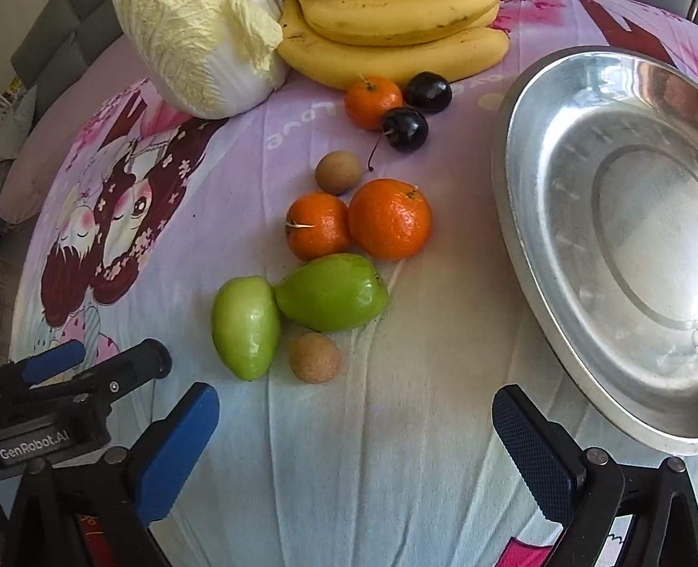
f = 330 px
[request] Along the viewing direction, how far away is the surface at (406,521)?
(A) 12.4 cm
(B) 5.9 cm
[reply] (A) 12.4 cm
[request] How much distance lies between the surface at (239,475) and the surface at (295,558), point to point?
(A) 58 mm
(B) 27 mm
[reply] (A) 58 mm
